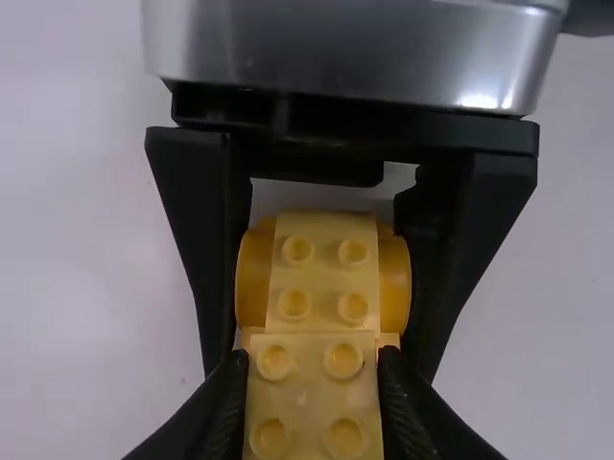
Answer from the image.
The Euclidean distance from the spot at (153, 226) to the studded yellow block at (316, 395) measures 112 mm.
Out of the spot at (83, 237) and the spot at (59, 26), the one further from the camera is the spot at (59, 26).
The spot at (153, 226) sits 164 mm from the camera.
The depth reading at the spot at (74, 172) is 178 mm.
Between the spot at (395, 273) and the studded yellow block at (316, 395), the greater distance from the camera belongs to the spot at (395, 273).
